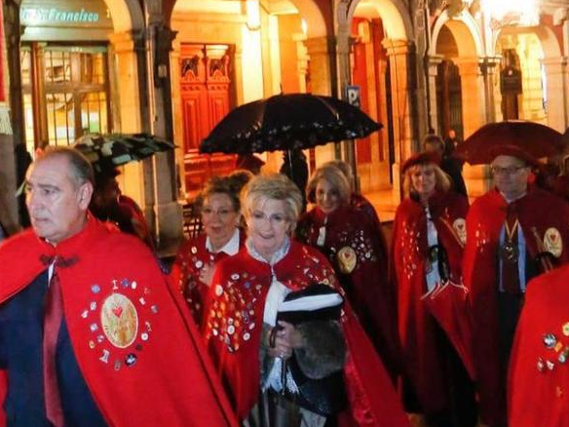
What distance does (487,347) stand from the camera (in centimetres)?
734

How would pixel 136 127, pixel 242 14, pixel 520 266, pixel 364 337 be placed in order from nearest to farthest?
pixel 364 337 → pixel 520 266 → pixel 136 127 → pixel 242 14

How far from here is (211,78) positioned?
23750 millimetres

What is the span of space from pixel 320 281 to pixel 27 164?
37.3 feet

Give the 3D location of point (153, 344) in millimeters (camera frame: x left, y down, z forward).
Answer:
(504, 504, 4082)

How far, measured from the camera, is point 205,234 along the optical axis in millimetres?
6403

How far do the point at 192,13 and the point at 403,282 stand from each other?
16.2m

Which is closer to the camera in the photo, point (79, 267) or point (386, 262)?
point (79, 267)

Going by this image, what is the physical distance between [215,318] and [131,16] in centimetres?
1358

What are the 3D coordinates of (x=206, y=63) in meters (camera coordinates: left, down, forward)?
(1.75, -3.33, 23.64)

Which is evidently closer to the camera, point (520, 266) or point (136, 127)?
point (520, 266)

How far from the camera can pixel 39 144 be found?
18.8 metres

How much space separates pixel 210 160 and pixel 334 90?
10.6 feet

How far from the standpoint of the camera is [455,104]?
2934cm

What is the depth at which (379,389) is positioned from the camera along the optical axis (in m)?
5.12

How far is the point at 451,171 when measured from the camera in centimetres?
1420

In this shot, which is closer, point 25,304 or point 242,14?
point 25,304

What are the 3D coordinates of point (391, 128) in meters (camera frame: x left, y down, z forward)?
(-2.73, -2.18, 27.14)

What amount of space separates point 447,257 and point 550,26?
23979 mm

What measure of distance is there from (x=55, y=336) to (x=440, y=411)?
14.7 feet

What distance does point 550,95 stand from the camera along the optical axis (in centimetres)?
3061

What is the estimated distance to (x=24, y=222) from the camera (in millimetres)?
15203

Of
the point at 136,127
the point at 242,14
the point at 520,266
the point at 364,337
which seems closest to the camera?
the point at 364,337
